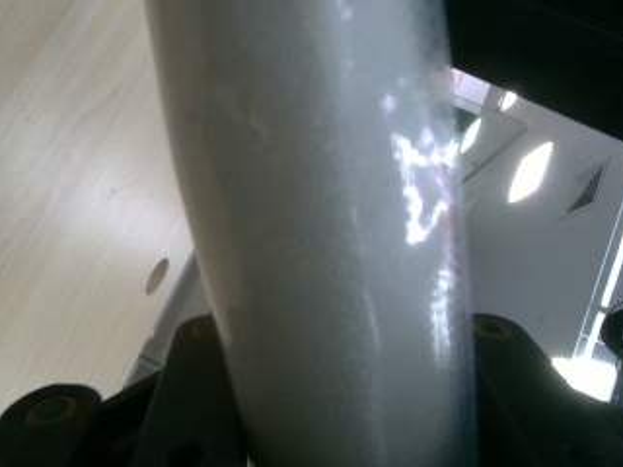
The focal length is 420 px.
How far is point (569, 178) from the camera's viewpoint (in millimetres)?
3293

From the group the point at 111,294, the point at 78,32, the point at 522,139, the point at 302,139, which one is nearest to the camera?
the point at 302,139

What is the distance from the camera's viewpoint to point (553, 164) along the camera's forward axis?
342.0 cm

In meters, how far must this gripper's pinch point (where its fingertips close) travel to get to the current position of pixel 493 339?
0.047

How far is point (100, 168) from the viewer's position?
300 millimetres

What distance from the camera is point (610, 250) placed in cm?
292.0

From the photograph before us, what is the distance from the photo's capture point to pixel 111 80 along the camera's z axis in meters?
0.271

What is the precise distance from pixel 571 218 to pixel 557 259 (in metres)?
0.320

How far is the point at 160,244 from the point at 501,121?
384.5 cm

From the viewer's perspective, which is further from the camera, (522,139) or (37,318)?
(522,139)

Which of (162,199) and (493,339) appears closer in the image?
(493,339)

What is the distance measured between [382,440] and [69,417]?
0.155ft

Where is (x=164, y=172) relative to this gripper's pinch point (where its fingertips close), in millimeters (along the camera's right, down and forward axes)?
(-147, -67, 297)

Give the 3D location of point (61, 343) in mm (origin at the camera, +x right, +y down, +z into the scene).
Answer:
(-218, 96, 353)

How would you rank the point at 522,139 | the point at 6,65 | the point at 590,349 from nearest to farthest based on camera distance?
1. the point at 6,65
2. the point at 590,349
3. the point at 522,139

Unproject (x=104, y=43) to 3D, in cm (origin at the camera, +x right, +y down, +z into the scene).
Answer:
(-12.6, -11.5, 24.8)

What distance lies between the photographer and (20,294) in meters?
0.273

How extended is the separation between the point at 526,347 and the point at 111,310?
43.4cm

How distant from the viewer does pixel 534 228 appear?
3326 millimetres

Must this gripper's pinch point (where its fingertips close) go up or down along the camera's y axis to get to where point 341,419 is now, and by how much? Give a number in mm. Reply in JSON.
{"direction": "down", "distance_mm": 20}

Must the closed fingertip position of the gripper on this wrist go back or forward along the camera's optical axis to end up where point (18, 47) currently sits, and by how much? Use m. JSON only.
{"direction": "forward", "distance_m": 0.079}

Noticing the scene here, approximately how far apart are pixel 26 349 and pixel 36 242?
0.098 meters

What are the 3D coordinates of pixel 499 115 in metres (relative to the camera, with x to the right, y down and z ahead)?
(1.610, -1.015, 3.737)

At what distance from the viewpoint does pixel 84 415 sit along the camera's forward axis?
0.206 ft

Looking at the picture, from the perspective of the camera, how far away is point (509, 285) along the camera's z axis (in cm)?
330.1

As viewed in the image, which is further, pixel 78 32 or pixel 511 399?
pixel 78 32

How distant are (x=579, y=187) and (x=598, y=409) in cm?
371.3
